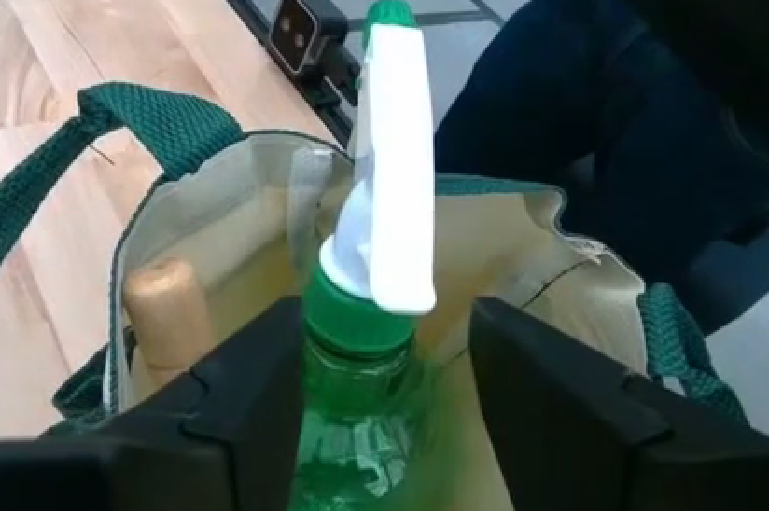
Q: In end-effector terms, how much left/right and up/down until the tool tip points at the green spray bottle @ (361, 386)? Reply in plain English.
A: Along its own axes, the gripper should go toward the green spray bottle @ (361, 386) by 5 millimetres to the left and 23 millimetres down.
Q: Quick one: depth of the green spray bottle @ (361, 386)? Reply in plain English.
A: The distance from the camera to the green spray bottle @ (361, 386) is 132 millimetres.
Q: Which direction and how far sideways to align the fingertips with the wooden handle @ (168, 310)? Reply in plain English.
A: Seen from the wrist camera, the wooden handle @ (168, 310) is offset from the fingertips by 45 millimetres to the left.
